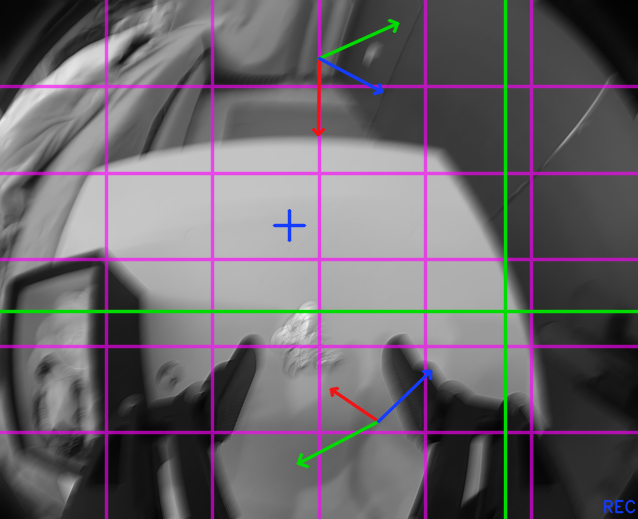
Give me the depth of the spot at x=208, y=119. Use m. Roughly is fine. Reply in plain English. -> 0.90 m.
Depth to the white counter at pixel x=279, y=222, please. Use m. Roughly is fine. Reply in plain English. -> Looks like 0.18 m.
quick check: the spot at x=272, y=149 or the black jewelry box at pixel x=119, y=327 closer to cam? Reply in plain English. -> That's the black jewelry box at pixel x=119, y=327.
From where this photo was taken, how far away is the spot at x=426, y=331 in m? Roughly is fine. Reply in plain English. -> Looks like 0.16 m.
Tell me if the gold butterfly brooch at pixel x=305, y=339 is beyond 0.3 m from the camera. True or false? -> False.
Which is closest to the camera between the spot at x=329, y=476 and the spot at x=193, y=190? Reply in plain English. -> Closer: the spot at x=329, y=476
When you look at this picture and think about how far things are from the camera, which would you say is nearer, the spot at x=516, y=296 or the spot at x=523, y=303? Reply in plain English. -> Going with the spot at x=516, y=296.
